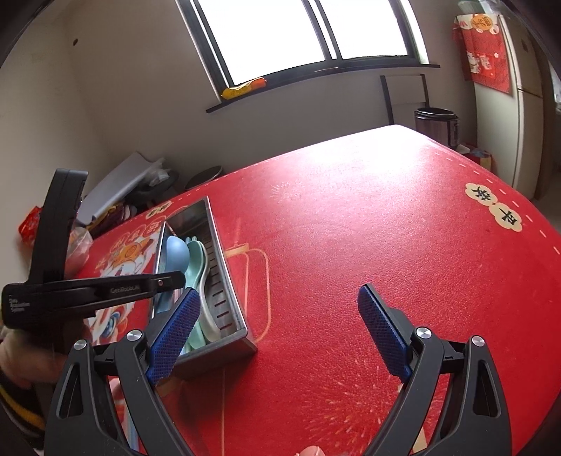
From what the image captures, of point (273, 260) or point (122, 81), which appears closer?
point (273, 260)

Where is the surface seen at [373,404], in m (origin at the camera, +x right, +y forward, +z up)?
(0.065, 0.099, -0.114)

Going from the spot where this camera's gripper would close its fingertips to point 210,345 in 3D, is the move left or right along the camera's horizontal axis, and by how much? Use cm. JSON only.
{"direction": "left", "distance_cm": 4.8}

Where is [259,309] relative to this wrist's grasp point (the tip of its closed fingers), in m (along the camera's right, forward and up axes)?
(-0.017, 0.070, -0.036)

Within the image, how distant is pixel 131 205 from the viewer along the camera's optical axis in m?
0.944

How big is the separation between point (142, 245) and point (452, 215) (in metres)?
0.549

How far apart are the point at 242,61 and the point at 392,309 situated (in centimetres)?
141.3

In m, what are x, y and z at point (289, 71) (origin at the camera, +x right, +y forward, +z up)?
(0.078, 1.017, 0.949)

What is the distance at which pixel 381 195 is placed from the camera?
0.882 ft

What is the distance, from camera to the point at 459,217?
0.187 metres

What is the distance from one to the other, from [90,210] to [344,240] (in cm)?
116.4

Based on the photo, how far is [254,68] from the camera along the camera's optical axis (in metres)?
1.023

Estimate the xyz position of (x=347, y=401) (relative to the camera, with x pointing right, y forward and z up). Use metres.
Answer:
(0.048, 0.109, -0.114)

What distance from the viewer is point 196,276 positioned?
0.769 ft

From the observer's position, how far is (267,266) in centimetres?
24.2

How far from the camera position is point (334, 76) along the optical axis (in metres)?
0.961

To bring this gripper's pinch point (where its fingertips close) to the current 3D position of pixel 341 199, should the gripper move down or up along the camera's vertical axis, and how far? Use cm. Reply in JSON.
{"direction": "up", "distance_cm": 8.4}

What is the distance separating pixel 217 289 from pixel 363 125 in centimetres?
129.1

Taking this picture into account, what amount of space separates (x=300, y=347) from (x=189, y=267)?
168mm

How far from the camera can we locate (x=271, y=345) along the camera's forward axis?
0.164 m

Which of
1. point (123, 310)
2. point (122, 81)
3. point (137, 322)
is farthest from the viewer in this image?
point (122, 81)

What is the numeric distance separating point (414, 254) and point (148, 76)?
1469mm

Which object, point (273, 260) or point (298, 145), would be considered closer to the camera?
point (273, 260)

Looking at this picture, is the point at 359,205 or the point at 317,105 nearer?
the point at 359,205

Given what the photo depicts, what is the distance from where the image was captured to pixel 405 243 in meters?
0.196

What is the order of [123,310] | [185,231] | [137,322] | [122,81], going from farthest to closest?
1. [122,81]
2. [185,231]
3. [123,310]
4. [137,322]

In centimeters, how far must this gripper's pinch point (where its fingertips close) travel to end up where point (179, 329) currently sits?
6.3
